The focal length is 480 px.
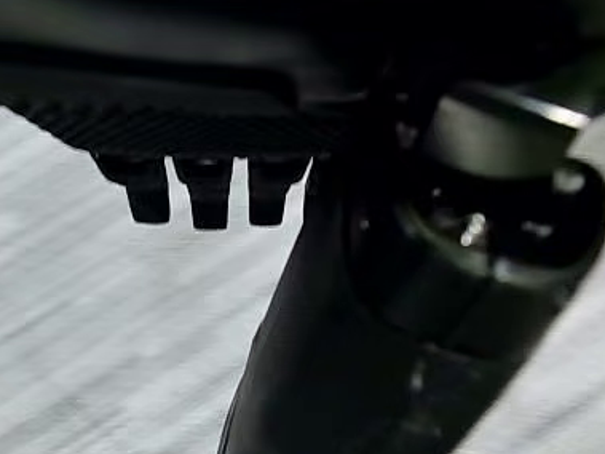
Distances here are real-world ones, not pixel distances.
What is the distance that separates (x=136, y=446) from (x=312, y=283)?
1.972 feet

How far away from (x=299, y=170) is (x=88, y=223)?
691 mm

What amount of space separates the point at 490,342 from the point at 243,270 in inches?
24.53

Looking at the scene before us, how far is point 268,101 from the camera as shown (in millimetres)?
51

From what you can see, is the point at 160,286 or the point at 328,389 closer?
the point at 328,389

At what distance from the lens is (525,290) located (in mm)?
58

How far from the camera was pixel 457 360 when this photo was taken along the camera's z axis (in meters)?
0.062

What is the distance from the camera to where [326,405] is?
0.226 feet

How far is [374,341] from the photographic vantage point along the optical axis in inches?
2.49

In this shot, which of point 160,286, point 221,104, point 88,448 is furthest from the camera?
point 160,286

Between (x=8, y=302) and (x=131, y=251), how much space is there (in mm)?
190

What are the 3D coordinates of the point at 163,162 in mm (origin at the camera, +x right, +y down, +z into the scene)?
(-31, -15, 110)

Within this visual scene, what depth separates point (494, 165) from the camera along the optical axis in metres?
0.058

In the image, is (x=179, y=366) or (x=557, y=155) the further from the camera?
(x=179, y=366)

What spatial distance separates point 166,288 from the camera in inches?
26.07

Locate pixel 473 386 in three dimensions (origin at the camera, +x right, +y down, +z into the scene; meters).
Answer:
(0.023, 0.021, 0.065)

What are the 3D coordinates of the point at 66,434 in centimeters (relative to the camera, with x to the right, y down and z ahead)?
(-30.2, 26.3, 57.0)

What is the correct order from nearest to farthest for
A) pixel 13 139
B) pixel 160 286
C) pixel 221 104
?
pixel 221 104
pixel 160 286
pixel 13 139

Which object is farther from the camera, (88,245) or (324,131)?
(88,245)

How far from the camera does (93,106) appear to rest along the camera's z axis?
1.99 inches

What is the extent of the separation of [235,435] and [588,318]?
2.168ft

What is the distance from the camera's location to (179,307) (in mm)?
649

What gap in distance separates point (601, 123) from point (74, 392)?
0.822m
